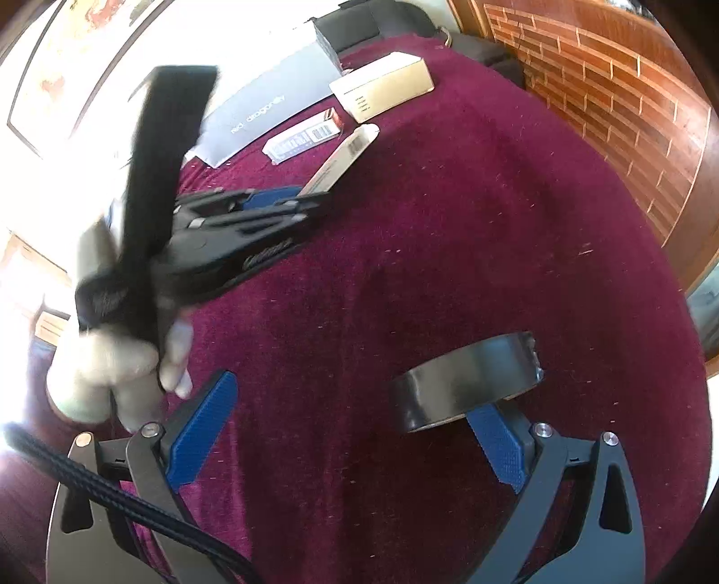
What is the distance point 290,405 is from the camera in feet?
0.50

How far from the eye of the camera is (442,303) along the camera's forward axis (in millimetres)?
137

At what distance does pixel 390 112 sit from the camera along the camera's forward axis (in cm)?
24.7

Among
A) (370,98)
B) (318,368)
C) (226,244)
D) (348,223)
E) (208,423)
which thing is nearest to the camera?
(208,423)

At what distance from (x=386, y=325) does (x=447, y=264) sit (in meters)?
0.05

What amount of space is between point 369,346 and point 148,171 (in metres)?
0.13

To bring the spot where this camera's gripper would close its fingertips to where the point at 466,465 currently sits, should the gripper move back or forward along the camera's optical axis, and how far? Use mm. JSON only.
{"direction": "back", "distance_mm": 33}

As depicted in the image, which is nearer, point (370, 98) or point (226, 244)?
point (226, 244)

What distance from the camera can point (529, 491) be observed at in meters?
0.04

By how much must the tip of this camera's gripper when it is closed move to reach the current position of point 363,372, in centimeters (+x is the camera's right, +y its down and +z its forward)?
(0.8, 0.4, 1.2)

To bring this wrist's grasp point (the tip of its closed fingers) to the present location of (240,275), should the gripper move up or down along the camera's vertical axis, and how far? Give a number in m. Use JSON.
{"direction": "up", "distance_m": 0.045}

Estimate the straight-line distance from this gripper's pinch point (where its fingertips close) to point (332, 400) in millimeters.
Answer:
25

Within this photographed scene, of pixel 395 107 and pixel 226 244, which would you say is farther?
pixel 395 107

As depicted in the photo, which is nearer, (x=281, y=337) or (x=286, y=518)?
(x=286, y=518)

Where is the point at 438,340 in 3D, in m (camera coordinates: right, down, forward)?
(0.046, 0.022, 0.130)

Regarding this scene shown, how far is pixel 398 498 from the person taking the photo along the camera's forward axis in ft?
0.34

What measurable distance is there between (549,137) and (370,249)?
6.55 inches

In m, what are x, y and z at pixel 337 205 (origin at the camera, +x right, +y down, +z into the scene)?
(-0.006, -0.072, 0.213)

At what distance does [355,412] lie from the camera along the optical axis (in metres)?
0.13

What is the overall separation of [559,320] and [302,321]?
0.15 m

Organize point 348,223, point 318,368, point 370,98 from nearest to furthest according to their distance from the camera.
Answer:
point 318,368, point 348,223, point 370,98

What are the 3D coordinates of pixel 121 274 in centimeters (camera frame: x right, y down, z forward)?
(-8.6, -0.8, 8.1)

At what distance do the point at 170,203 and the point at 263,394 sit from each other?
5.05 inches

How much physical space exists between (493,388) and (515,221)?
10.9 centimetres

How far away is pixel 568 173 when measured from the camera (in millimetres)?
122

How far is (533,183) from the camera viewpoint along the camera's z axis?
0.14 m

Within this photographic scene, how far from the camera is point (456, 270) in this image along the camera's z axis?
0.14 meters
